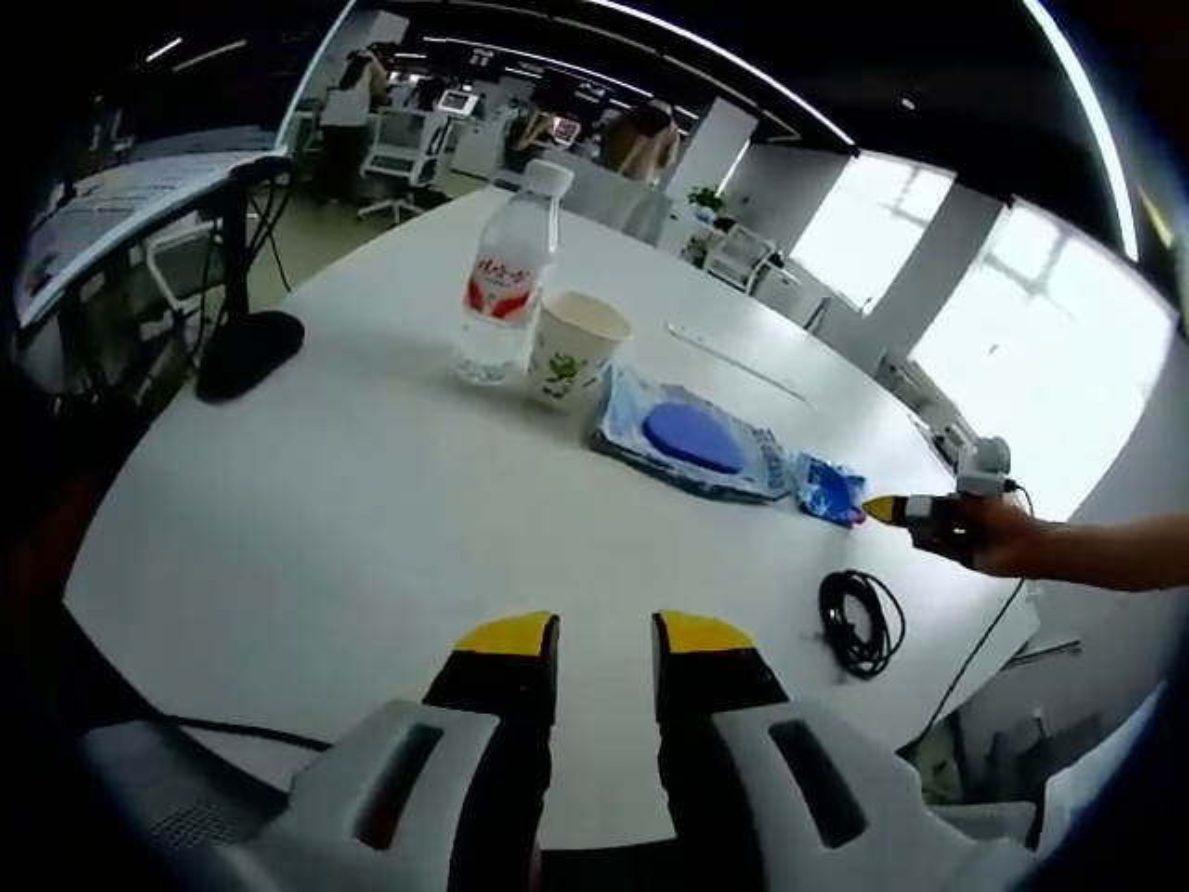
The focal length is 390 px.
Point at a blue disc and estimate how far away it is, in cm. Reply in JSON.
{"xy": [682, 432], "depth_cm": 35.2}
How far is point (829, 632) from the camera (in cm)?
25.7
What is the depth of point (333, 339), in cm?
25.8
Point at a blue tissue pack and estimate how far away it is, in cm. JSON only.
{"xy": [638, 400], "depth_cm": 35.8}
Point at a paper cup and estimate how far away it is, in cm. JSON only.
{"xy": [584, 329], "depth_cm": 26.1}
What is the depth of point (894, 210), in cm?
246.4
